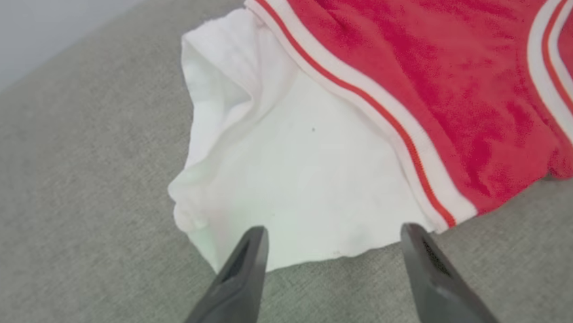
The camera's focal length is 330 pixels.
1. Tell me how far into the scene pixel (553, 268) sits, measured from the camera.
Roughly 12.8cm.
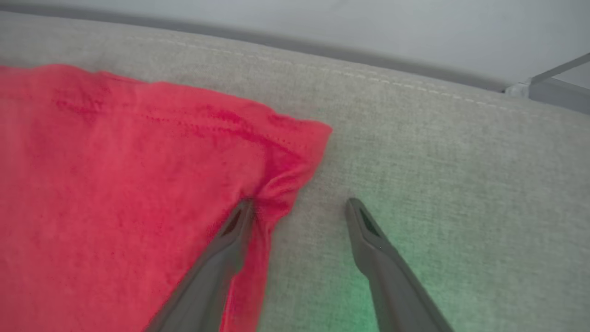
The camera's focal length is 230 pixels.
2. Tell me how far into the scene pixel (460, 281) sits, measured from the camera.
Roughly 11.0cm.
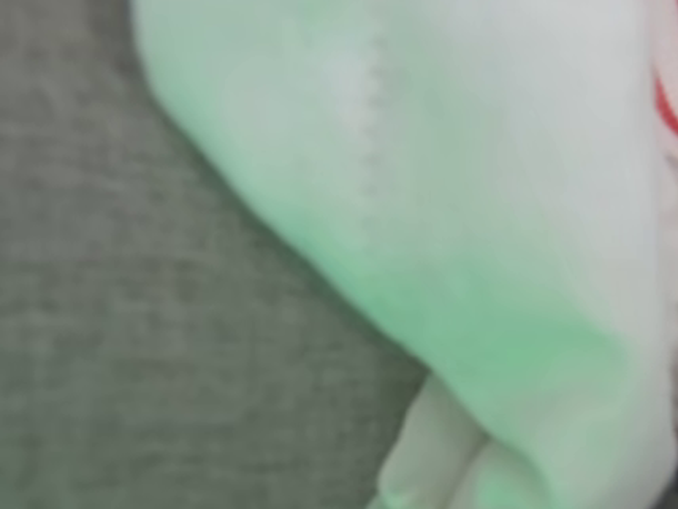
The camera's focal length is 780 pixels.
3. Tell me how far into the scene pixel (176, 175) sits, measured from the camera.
Roughly 8.2cm.
